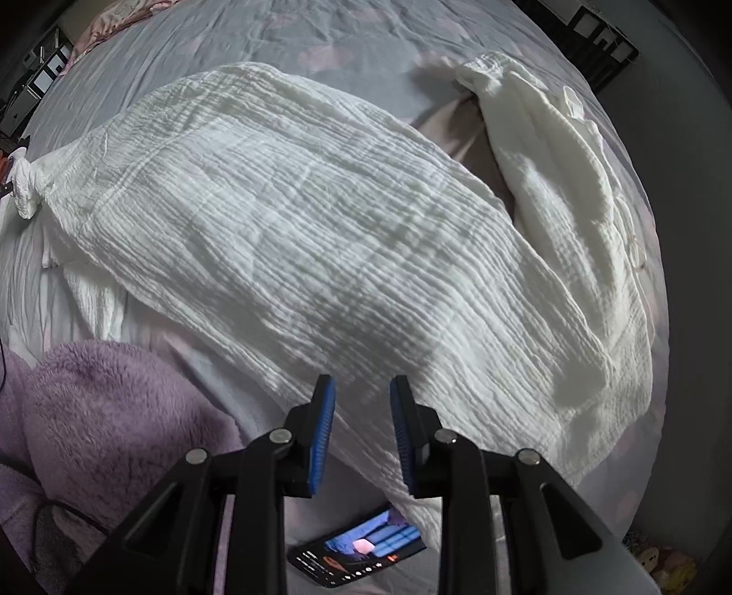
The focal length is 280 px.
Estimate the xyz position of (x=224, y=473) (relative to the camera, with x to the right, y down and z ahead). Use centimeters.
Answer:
(-3.9, 4.7, 6.2)

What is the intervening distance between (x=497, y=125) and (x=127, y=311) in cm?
39.9

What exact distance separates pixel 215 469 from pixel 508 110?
348 mm

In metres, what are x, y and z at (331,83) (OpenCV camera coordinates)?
(-0.034, -0.249, 0.237)

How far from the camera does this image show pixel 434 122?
9.08 inches

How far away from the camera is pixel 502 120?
0.691 ft

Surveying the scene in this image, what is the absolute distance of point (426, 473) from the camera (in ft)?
0.219

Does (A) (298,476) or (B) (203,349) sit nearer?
(A) (298,476)

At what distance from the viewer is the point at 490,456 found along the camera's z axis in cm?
6.9

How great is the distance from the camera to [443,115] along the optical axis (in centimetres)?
23.4

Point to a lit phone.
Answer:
[362, 554]

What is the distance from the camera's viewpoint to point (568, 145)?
0.641ft

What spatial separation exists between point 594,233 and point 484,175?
0.398 feet

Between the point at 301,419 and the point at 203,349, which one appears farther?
the point at 203,349

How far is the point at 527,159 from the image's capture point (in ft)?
0.664

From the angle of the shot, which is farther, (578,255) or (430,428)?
(578,255)

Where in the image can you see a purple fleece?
(92, 412)

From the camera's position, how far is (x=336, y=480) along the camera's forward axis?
198 millimetres
